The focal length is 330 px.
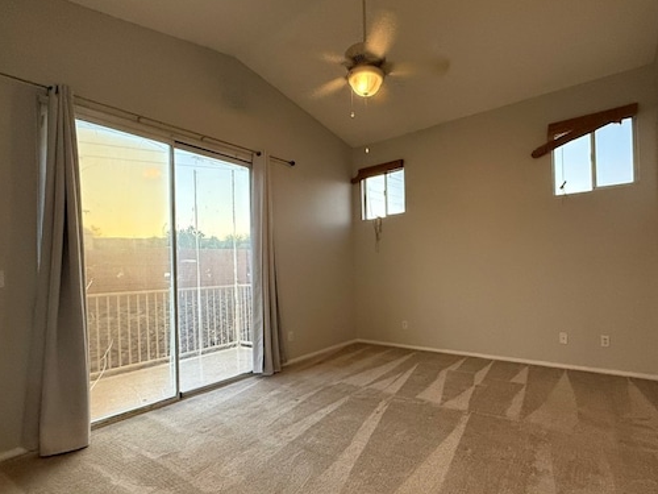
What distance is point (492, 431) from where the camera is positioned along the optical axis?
7.19 ft

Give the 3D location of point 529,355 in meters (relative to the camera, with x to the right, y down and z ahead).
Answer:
(2.37, 1.27, 3.62)

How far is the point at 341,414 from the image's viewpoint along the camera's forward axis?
263cm

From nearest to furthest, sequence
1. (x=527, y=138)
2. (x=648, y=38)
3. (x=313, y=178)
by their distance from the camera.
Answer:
(x=648, y=38)
(x=527, y=138)
(x=313, y=178)

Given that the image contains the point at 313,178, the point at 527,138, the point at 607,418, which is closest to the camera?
the point at 607,418

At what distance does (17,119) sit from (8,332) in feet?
4.73

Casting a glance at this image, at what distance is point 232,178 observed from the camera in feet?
13.4

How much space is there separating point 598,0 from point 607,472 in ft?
11.2

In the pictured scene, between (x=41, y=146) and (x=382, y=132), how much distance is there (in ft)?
12.1

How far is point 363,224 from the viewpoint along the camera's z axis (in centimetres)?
519

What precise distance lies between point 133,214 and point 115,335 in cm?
130

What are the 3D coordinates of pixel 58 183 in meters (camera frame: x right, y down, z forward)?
(-1.84, -0.42, 2.54)

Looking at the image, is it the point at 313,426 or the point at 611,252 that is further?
the point at 611,252

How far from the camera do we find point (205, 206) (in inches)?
153

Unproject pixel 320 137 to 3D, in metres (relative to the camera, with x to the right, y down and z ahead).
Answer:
(-0.08, -1.53, 4.84)

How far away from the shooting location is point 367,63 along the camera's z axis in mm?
2448

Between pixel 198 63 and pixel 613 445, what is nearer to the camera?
pixel 613 445

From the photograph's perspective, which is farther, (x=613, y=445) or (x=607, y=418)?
(x=607, y=418)

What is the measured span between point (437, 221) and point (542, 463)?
3.09 metres

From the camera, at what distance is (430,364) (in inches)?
151

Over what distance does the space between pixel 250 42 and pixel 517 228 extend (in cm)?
352

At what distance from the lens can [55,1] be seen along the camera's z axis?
2.75 metres

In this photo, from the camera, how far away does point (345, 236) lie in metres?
5.17
